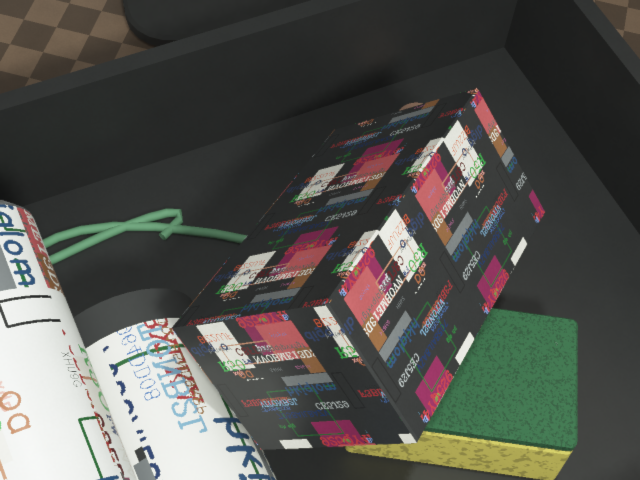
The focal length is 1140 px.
Between the box at <366, 279> and the spot at pixel <520, 194>, the one closer to the camera is the box at <366, 279>.
The spot at pixel <52, 173> has a depth from the camera of 54 centimetres.
The photo places the spot at pixel <251, 431> at a depth of 42 centimetres.
For the spot at pixel <541, 366> versus the spot at pixel <236, 359>, closer to the camera is the spot at pixel <236, 359>.
The 3D distance between the box at <366, 279> and the spot at pixel <277, 462> comes to 14 centimetres.
The camera depth at the spot at pixel <491, 109> is 60 centimetres.
Along the camera's viewing axis, the spot at pixel <277, 462> is 49 centimetres out.
